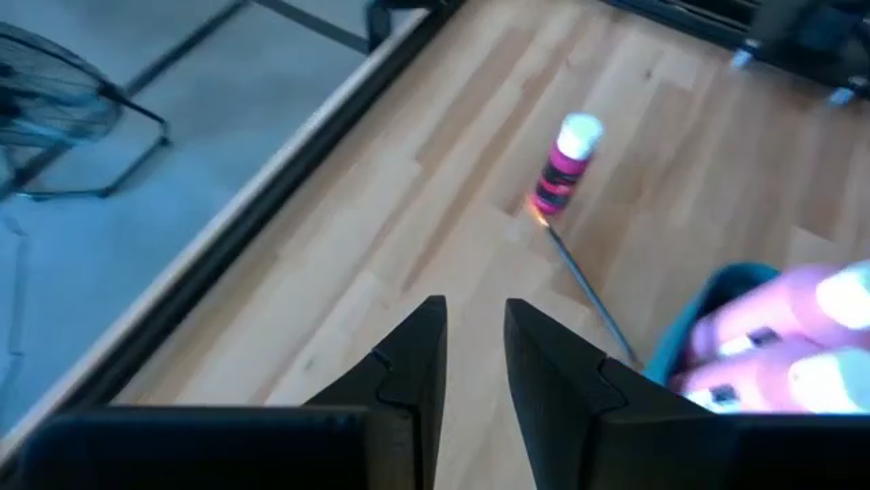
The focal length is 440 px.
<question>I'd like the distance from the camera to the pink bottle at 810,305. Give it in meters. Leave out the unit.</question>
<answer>0.214</answer>
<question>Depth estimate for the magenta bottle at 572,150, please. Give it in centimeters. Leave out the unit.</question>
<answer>32.5</answer>
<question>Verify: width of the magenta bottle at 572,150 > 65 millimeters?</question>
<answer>No.</answer>
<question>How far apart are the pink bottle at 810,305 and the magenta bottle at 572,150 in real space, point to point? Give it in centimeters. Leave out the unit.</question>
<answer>17.2</answer>
